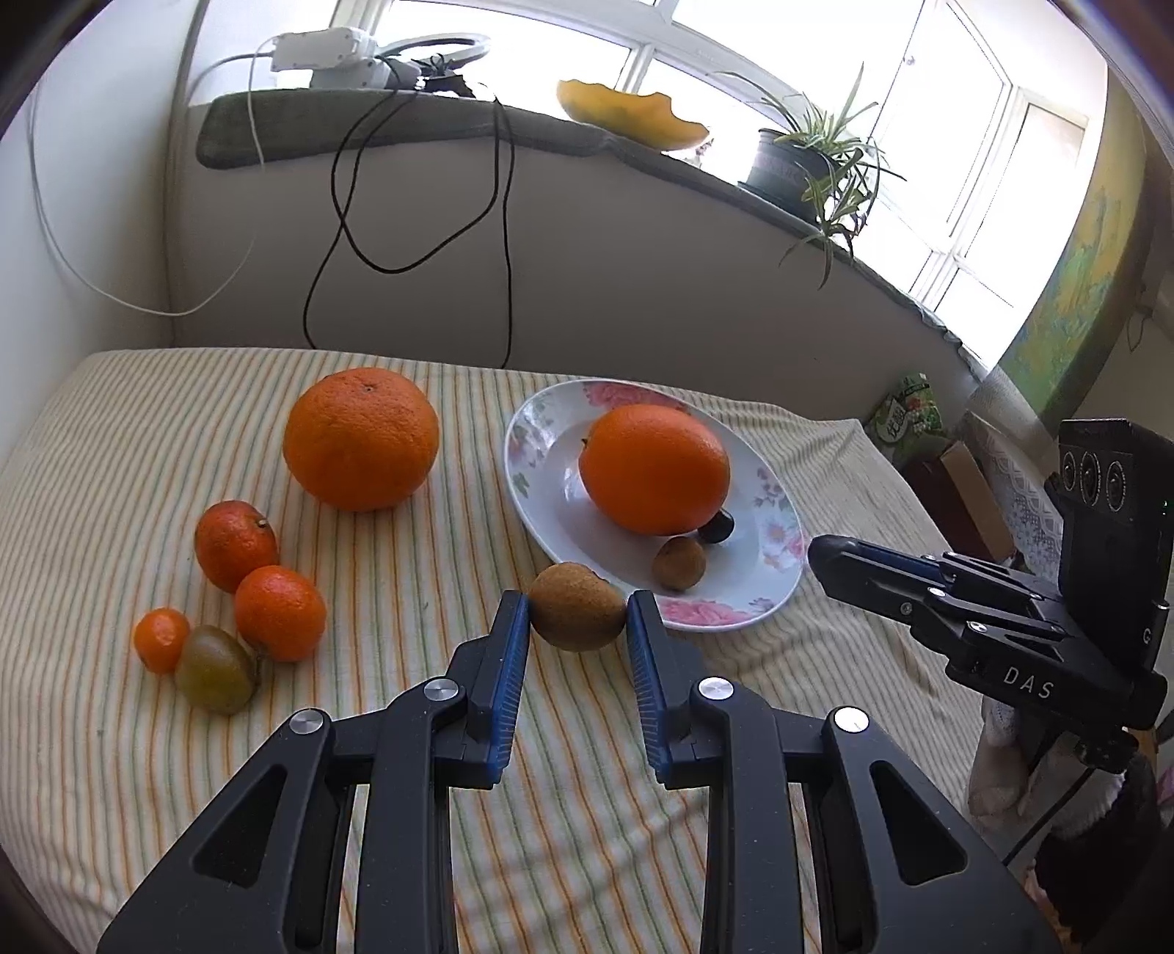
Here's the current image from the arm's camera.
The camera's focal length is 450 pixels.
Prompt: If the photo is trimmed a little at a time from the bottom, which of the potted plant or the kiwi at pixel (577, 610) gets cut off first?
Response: The kiwi.

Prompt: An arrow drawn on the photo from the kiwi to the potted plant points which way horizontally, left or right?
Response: Right.

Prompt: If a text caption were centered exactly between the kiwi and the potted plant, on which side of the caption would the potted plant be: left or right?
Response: Right.

